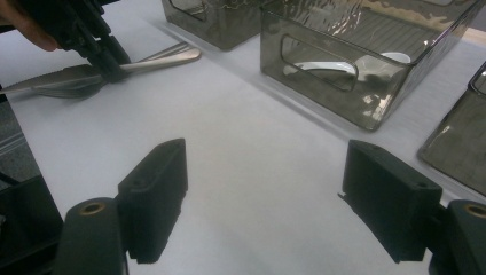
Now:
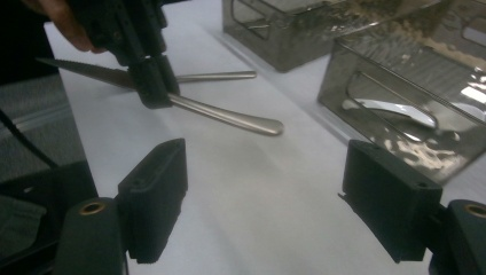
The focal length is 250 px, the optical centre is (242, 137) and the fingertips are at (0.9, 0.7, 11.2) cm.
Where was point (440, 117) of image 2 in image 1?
[370, 68]
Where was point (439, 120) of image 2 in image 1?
[368, 71]
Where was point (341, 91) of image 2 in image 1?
[278, 57]
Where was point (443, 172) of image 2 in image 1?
[377, 117]
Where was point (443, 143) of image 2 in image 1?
[376, 91]
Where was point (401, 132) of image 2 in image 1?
[340, 88]
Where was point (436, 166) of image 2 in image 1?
[371, 112]
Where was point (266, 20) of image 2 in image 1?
[203, 2]
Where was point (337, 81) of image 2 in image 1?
[274, 49]
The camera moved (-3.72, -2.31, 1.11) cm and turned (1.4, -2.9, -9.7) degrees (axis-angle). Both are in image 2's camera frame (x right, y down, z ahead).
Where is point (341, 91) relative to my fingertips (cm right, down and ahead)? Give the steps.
Same point in image 1: (278, 57)
Lens distortion: small
Without the rotation = (278, 57) rotated by (-1.4, 2.9, 9.7) degrees = (303, 71)
Disparity in x = 303 - 341 = -38 px
Pixels from centre = 303 - 242 = 61 px
Depth = (focal length * move right - pixels from centre * move ahead) / disparity = (250 * (-3.72) - 61 * 1.11) / (-38) = (-930 - 67.71) / (-38) = -997.71 / (-38) = 26.3 cm
Right of the camera = (x - centre x) * depth / focal length = (341 - 242) * 26.3 / 250 = 10.4 cm
Down from the camera = (y - centre y) * depth / focal length = (91 - 137) * 26.3 / 250 = -4.8 cm
From the fingertips = (right, down, depth) - fingertips = (10.4, -4.8, 26.3) - (0.9, 0.7, 11.2) = (9.5, -5.5, 15.1) cm
If I closed now, would that point be between the fingertips? no
